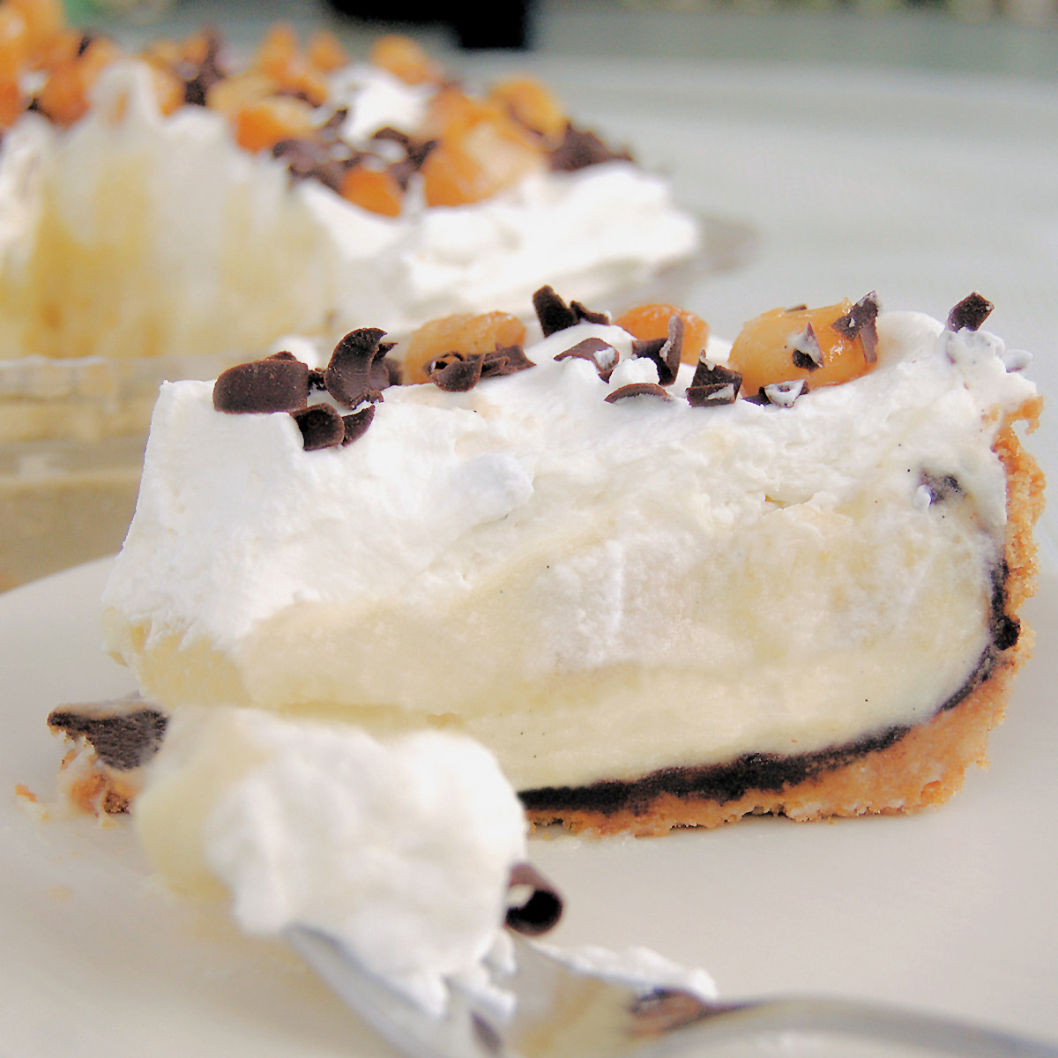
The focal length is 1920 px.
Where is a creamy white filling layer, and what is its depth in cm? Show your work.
Location: (586, 561)
Opposite edges: (110, 586), (999, 535)
Apparent size = sqrt((999 - 110)^2 + (586 - 535)^2) = 890 px
Actual size: about 10.0 cm
Distance = focal length * actual size / apparent size = 1920 * 10.0 / 890 = 21.6 cm
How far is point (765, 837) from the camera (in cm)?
21.7
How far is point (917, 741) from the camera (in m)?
0.22
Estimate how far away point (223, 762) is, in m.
0.19
